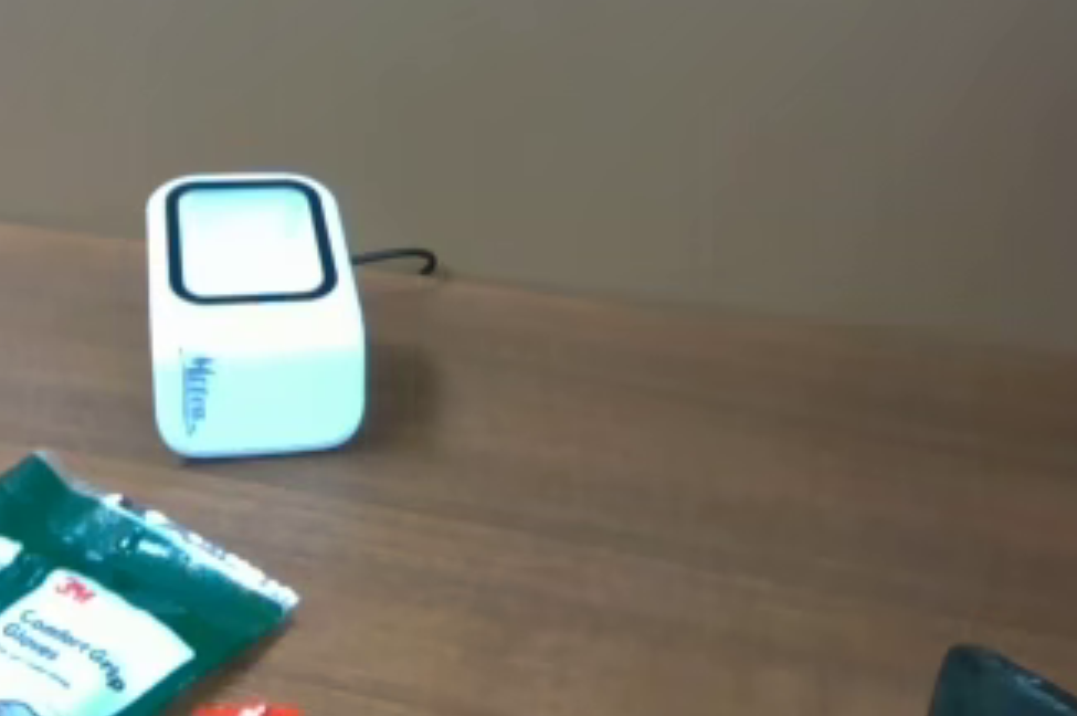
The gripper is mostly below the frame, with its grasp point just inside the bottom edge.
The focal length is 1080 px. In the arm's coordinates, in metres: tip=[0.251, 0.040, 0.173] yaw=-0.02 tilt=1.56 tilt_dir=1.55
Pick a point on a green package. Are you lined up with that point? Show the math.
Green package: pixel (44, 604)
Going straight down, the gripper lands: below the picture
Offset right in the picture: about -0.113 m
Offset up in the picture: about 0.207 m
Picture right, in the arm's axes = (cos(yaw), sin(yaw)) = (cos(-0.02), sin(-0.02)) = (1.000, -0.020)
Picture up, in the arm's axes = (-sin(yaw), cos(yaw)) = (0.020, 1.000)
Move = offset right * picture right + offset up * picture up = -0.113 * (1.000, -0.020) + 0.207 * (0.020, 1.000) = (-0.109, 0.209) m
Goal = tip + move = (0.251, 0.040) + (-0.109, 0.209) = (0.142, 0.249) m
Length of the move = sqrt((-0.109)^2 + 0.209^2) = 0.236 m
Lined up (within 0.02 m)? 0.236 >= 0.02, so no
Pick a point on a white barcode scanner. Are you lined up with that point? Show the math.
White barcode scanner: pixel (260, 333)
Going straight down, the gripper lands: below the picture
Offset right in the picture: about -0.058 m
Offset up in the picture: about 0.325 m
Picture right, in the arm's axes = (cos(yaw), sin(yaw)) = (cos(-0.02), sin(-0.02)) = (1.000, -0.020)
Picture up, in the arm's axes = (-sin(yaw), cos(yaw)) = (0.020, 1.000)
Move = offset right * picture right + offset up * picture up = -0.058 * (1.000, -0.020) + 0.325 * (0.020, 1.000) = (-0.052, 0.326) m
Goal = tip + move = (0.251, 0.040) + (-0.052, 0.326) = (0.199, 0.366) m
Length of the move = sqrt((-0.052)^2 + 0.326^2) = 0.330 m
Lined up (within 0.02 m)? 0.330 >= 0.02, so no
